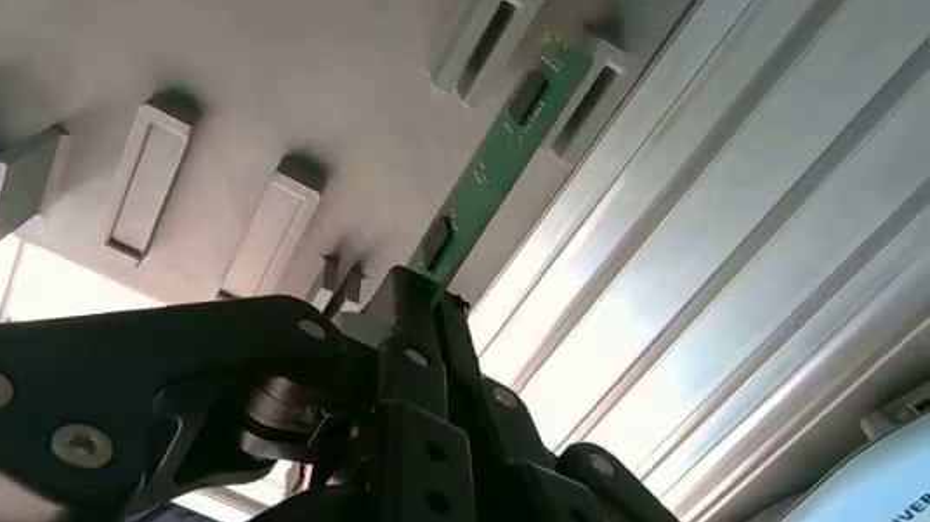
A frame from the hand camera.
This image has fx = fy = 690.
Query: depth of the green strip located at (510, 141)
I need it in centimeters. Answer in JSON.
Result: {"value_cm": 15.8}
